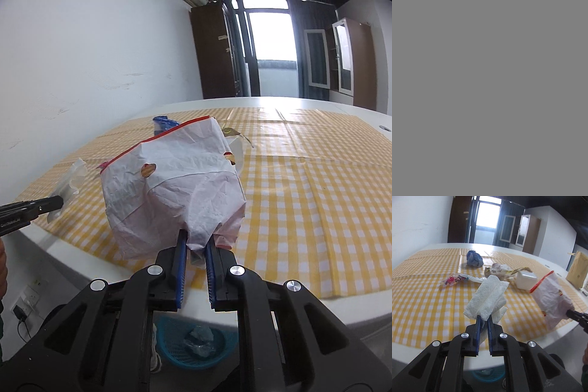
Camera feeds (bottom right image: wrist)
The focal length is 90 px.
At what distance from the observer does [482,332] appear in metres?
0.121

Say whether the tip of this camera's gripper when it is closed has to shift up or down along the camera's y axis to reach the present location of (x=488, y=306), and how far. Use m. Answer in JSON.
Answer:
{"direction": "up", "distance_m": 0.020}

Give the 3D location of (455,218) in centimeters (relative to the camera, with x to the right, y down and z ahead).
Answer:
(-81.4, -186.2, 159.7)

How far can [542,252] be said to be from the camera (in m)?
2.140

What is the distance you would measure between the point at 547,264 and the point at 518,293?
102.0cm

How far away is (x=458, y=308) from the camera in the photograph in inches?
7.73

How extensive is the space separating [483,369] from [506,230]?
11.939ft

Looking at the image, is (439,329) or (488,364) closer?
(488,364)

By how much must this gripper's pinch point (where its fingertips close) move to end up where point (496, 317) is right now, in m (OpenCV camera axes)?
(0.020, -0.001, 0.009)

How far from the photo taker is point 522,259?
0.752 metres

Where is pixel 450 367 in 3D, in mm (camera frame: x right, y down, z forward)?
(-25, 47, 42)

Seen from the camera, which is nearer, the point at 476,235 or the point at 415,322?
the point at 415,322

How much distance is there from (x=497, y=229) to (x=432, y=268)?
133.72 inches

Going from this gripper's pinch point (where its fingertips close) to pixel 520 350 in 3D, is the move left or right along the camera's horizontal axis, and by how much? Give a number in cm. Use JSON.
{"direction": "right", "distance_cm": 3.6}

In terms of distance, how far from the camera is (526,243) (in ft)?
7.243

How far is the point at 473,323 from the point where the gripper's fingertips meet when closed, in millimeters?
56

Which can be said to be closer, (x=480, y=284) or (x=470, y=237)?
(x=480, y=284)

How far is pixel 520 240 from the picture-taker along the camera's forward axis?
2.318 meters

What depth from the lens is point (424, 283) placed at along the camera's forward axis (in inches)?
9.55

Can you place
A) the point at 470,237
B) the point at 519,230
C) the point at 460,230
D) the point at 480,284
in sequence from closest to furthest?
the point at 480,284
the point at 460,230
the point at 519,230
the point at 470,237

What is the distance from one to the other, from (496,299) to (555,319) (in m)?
0.138

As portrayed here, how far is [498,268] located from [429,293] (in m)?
0.228

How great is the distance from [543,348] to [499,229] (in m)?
3.639

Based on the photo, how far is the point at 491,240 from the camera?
329.4 centimetres

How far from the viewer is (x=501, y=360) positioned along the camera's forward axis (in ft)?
0.406

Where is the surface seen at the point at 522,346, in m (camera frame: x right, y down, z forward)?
(0.031, 0.047, 0.072)

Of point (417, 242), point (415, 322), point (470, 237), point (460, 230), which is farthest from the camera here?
point (470, 237)
